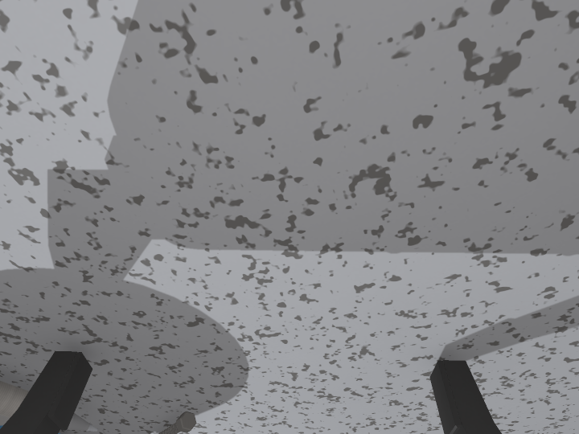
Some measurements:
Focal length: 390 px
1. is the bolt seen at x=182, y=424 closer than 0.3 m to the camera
Yep.
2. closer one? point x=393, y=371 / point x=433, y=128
point x=433, y=128
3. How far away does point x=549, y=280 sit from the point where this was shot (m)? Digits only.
0.094
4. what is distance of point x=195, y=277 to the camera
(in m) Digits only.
0.096
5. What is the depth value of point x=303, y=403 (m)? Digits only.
0.145
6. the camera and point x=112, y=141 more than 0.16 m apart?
Nope.
